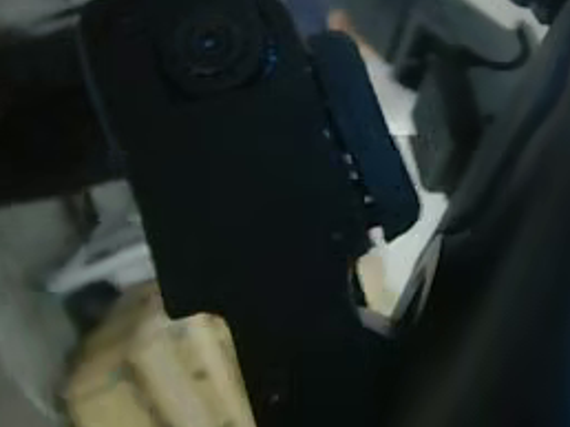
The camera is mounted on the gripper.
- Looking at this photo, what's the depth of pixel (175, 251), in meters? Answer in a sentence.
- The image puts pixel (175, 251) at a depth of 0.078 metres.
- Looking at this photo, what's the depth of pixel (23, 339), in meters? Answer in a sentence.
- The image puts pixel (23, 339) at a depth of 2.896 metres.
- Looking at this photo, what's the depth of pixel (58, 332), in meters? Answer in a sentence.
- The image puts pixel (58, 332) at a depth of 3.230 metres.
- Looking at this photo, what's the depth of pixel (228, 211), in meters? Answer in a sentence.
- The image puts pixel (228, 211) at a depth of 0.077 metres.
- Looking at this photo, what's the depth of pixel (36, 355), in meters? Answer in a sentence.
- The image puts pixel (36, 355) at a depth of 2.955 metres.
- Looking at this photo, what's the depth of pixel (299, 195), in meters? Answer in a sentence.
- The image puts pixel (299, 195) at a depth of 0.076 metres.
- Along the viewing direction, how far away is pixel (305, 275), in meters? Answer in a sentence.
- Pixel (305, 275) sits 0.075 metres from the camera.
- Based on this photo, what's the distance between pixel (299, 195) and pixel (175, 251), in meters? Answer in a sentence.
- The estimated distance from pixel (175, 251) to pixel (299, 195) is 0.015 metres.
